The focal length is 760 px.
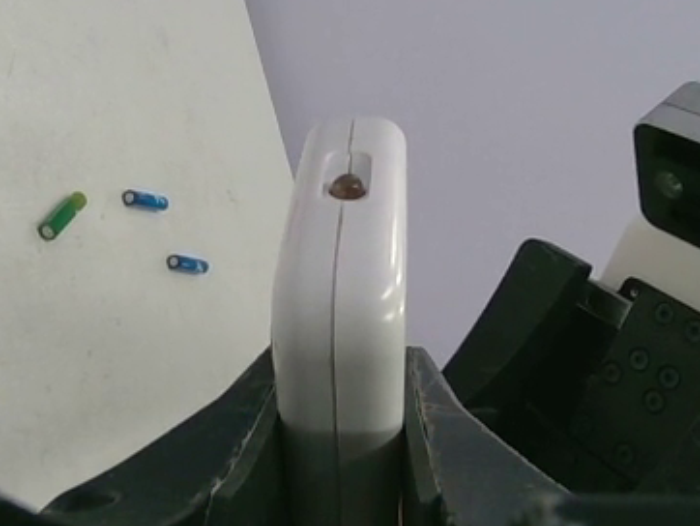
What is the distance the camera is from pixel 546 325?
22.5 centimetres

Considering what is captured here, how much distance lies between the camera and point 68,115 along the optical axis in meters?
0.482

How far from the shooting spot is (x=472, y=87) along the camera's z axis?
2.752 feet

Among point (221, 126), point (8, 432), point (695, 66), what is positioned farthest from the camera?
point (695, 66)

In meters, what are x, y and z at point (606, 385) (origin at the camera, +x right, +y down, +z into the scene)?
(0.076, 0.036, 0.221)

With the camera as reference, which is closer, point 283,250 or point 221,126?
point 283,250

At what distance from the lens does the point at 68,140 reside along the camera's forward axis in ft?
1.553

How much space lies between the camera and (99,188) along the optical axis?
491 millimetres

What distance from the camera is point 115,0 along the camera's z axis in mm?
580

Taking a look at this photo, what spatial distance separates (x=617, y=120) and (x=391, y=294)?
771 mm

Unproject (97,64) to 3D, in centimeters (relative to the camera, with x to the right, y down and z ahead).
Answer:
(-17.4, -13.7, 53.2)

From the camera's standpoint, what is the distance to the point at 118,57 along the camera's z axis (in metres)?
0.561

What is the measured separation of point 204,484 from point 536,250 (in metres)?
0.173

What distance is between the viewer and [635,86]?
790 millimetres

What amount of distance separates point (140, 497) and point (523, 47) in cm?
81.7

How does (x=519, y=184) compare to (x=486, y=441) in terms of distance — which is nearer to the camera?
(x=486, y=441)

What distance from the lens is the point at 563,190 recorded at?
2.670 ft

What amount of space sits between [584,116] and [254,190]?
360 mm

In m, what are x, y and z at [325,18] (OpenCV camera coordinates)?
(-0.027, -0.284, 0.886)

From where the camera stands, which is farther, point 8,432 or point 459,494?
point 8,432

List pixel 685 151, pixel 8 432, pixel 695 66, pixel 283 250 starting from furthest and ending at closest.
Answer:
pixel 695 66, pixel 8 432, pixel 685 151, pixel 283 250

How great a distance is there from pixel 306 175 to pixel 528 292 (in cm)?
13.6

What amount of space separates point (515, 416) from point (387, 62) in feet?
2.259
